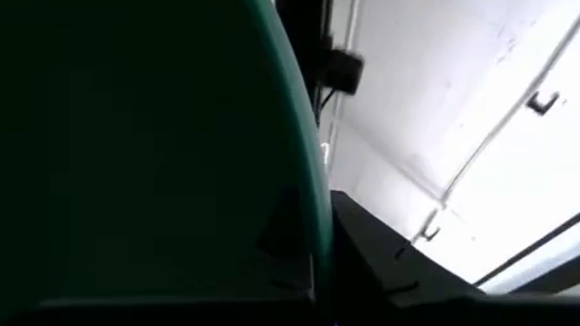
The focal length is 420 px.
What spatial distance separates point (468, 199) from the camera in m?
2.748

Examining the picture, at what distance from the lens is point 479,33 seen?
2.072 m

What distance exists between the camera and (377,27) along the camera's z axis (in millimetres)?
2582

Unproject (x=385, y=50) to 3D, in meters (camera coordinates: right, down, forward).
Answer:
(0.601, -0.714, 2.632)

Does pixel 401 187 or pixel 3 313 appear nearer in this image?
pixel 3 313

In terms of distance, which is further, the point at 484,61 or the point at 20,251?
the point at 484,61

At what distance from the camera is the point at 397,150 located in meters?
3.052

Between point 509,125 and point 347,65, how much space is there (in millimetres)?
1984

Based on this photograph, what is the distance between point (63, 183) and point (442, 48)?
2419 millimetres

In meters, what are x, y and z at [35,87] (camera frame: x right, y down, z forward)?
(-0.091, -0.027, 0.147)

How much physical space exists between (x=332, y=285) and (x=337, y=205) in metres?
0.017

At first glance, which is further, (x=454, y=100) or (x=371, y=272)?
(x=454, y=100)

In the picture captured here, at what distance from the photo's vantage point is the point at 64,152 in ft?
0.496

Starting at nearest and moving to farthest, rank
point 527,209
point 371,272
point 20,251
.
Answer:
point 371,272 < point 20,251 < point 527,209

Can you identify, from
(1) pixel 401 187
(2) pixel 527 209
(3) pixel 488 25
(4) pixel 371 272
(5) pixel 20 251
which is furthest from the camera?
(1) pixel 401 187

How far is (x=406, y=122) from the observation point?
2826mm

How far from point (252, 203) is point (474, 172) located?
8.890ft

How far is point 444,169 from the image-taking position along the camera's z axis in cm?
278.6

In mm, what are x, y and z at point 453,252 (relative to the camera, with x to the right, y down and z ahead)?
(1196, 656, 3143)

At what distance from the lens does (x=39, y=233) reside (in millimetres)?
166

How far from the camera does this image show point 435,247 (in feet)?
10.836

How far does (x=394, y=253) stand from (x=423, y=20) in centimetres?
247.5

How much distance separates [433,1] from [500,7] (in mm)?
358
